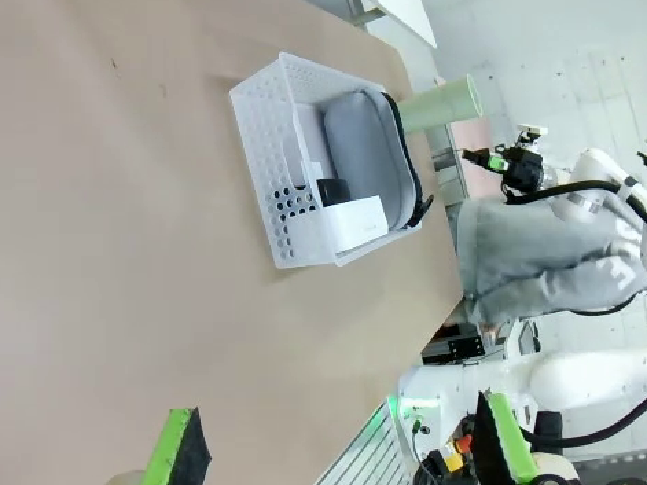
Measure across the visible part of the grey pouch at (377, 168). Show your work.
True size ~ 18.9 cm
Edge pixels: (348, 93), (401, 229)
Size in pixels = sqrt((401 - 348)**2 + (229 - 93)**2) = 146 px
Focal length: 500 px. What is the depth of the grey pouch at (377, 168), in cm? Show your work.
Depth = focal length * true size / size in pixels = 500 * 18.9 / 146 = 64.7 cm
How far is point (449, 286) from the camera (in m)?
1.007
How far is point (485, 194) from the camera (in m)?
1.967
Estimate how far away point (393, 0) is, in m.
1.172
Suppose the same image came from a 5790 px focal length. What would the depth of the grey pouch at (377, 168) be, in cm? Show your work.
Depth = focal length * true size / size in pixels = 5790 * 18.9 / 146 = 749.5 cm
